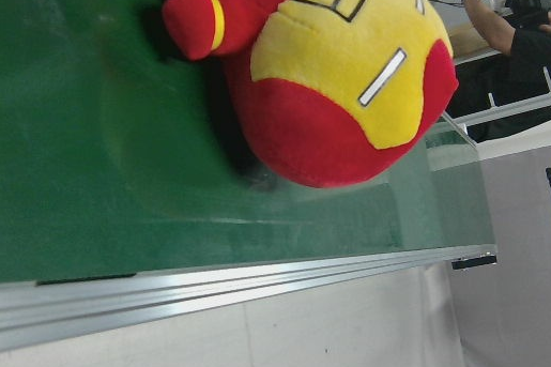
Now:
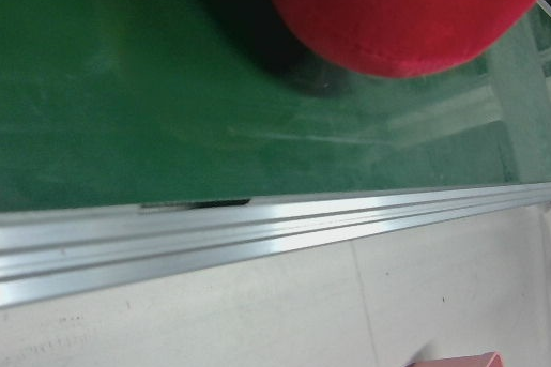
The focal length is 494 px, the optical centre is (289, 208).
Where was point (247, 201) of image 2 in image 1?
[134, 274]
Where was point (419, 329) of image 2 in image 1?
out of view
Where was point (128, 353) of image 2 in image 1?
out of view
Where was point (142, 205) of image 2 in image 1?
[41, 281]
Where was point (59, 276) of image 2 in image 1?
out of view
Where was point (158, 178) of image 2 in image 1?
[55, 255]
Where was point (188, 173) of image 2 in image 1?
[83, 251]
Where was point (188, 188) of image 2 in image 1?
[81, 264]
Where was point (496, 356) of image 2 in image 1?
out of view
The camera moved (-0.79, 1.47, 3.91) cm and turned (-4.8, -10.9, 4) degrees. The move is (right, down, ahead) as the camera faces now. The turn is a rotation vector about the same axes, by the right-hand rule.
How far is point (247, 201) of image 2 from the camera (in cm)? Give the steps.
Match in image 1: (134, 274)
Lens distortion: small
With the camera's turn undone = (134, 274) rotated by (4.8, 10.9, -4) degrees = (237, 237)
Parallax in y = 237 - 201 = 36 px
Pixels from centre = 237 - 208 = 29 px
Depth = (focal length * move down - pixels from centre * move ahead) / parallax = (494 * 1.47 - 29 * 3.91) / 36 = (726.18 - 113.39) / 36 = 612.79 / 36 = 17.0 cm
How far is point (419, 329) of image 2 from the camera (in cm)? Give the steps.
Match in image 1: out of view, so can't triangulate
Depth: about 65.8 cm
